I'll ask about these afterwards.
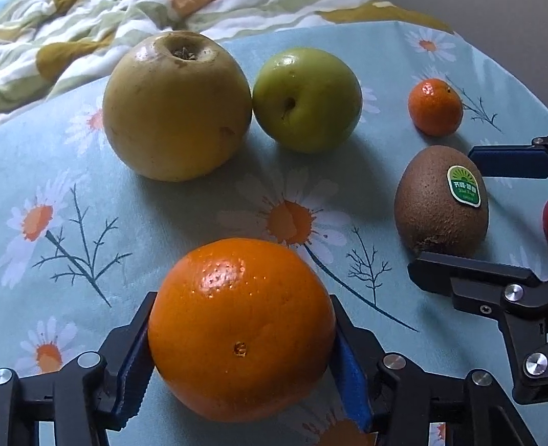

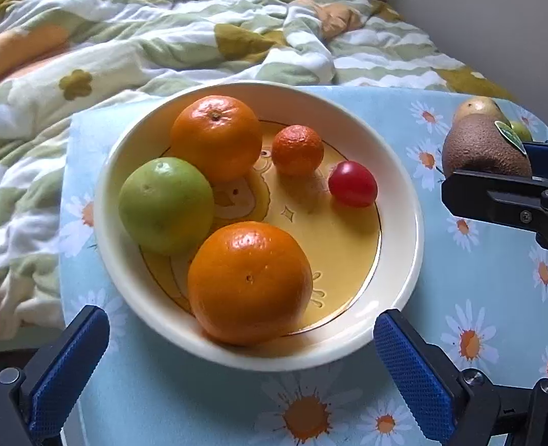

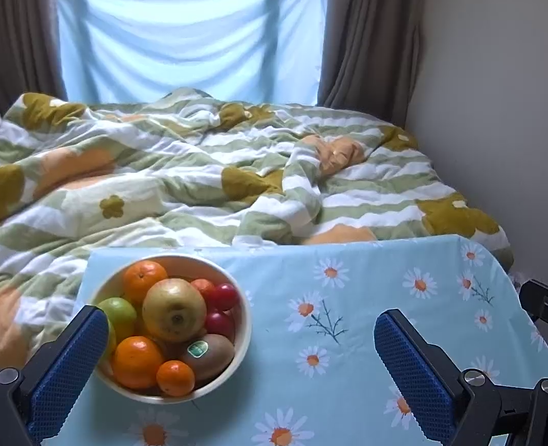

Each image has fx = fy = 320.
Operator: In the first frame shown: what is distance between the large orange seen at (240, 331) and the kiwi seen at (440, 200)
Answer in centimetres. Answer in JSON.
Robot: {"answer_cm": 9.6}
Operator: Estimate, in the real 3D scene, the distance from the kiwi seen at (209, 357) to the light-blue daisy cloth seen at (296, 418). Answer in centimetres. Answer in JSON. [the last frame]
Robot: {"answer_cm": 11.7}
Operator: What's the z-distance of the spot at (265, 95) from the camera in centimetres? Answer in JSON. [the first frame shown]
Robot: {"answer_cm": 13.5}
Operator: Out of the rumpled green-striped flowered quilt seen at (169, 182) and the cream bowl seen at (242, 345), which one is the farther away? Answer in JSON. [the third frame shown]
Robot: {"answer": "rumpled green-striped flowered quilt"}
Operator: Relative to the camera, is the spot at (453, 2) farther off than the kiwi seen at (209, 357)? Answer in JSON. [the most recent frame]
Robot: {"answer": true}
